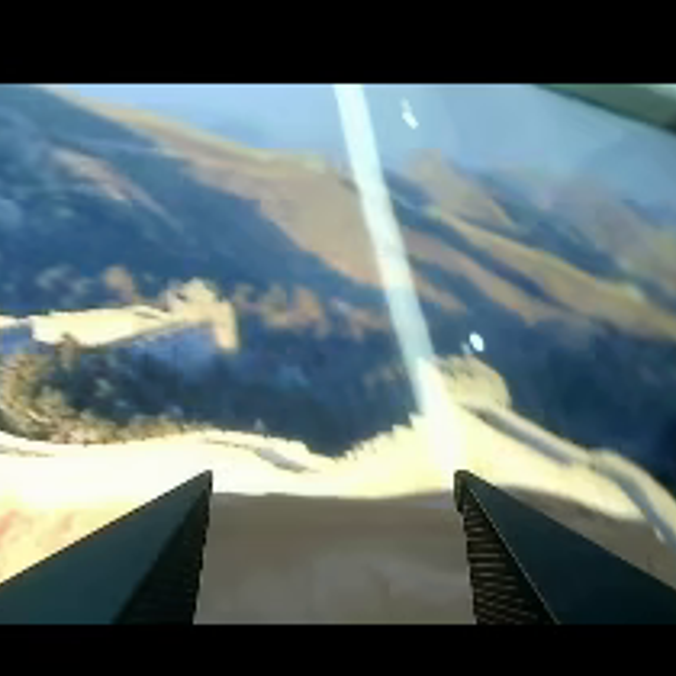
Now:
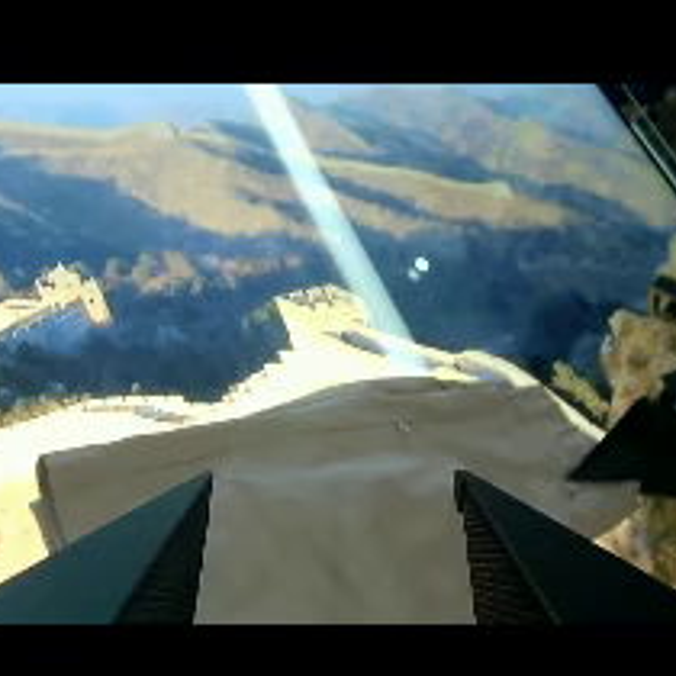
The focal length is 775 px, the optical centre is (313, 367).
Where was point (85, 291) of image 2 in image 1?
[217, 312]
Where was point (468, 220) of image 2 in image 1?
[598, 318]
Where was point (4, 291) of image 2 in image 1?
[131, 295]
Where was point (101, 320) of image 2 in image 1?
[227, 346]
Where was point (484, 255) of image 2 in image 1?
[611, 359]
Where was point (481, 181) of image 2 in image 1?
[614, 282]
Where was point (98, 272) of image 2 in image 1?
[227, 294]
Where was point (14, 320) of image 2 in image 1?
[139, 328]
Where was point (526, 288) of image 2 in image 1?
[649, 402]
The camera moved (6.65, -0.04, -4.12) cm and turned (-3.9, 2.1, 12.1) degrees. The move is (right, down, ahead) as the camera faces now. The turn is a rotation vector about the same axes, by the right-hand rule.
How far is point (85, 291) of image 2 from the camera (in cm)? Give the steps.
Same point in image 1: (217, 312)
Lens distortion: small
With the camera's turn undone = (217, 312) rotated by (3.9, -2.1, -12.1) degrees = (172, 283)
Disparity in x = 172 - 85 = 87 px
Pixels from centre = 172 - 313 = -141 px
Depth = (focal length · move right - pixels from centre · move ahead) / disparity = (775 · 6.65 - (-141) · (-4.12)) / 87 = (5153.75 - 580.92) / 87 = 4572.83 / 87 = 52.6 cm
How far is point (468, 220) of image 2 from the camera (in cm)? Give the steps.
Same point in image 1: (598, 318)
Lens distortion: small
With the camera's turn undone = (598, 318) rotated by (3.9, -2.1, -12.1) degrees = (547, 210)
Disparity in x = 547 - 468 = 79 px
Pixels from centre = 547 - 313 = 234 px
Depth = (focal length · move right - pixels from centre · move ahead) / disparity = (775 · 6.65 - 234 · (-4.12)) / 79 = (5153.75 - (-964.08)) / 79 = 6117.83 / 79 = 77.4 cm
